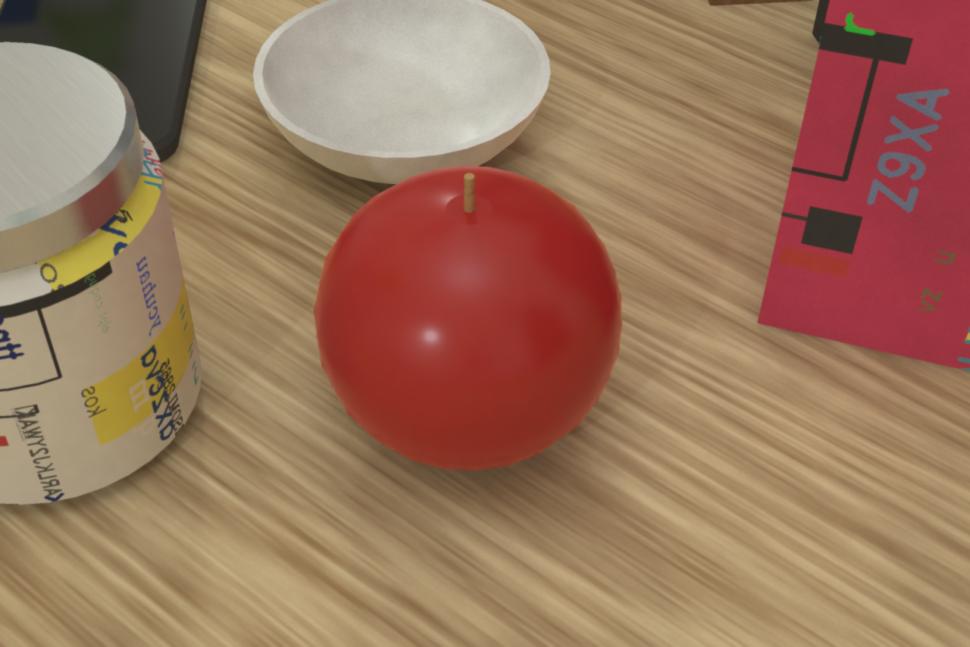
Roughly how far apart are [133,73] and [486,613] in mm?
253

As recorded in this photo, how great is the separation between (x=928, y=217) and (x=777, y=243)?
0.138 feet

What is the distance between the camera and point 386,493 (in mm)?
353

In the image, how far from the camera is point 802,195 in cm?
36.3

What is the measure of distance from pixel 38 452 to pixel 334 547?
0.255 feet

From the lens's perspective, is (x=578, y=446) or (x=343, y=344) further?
(x=578, y=446)

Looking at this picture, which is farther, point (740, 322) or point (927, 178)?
point (740, 322)

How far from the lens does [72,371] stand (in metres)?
0.315

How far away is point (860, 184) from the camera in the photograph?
354mm

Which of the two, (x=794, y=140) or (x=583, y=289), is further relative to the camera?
(x=794, y=140)

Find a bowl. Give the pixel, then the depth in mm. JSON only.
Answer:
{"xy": [402, 84], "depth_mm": 479}

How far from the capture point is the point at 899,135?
1.117ft

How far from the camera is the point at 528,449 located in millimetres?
332

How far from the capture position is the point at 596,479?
1.173 feet

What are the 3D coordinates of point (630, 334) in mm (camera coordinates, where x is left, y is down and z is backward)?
(-44, 3, -397)

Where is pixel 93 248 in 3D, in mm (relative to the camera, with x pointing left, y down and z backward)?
(90, -17, -303)

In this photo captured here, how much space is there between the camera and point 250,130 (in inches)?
18.33

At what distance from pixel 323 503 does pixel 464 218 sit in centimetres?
8.8
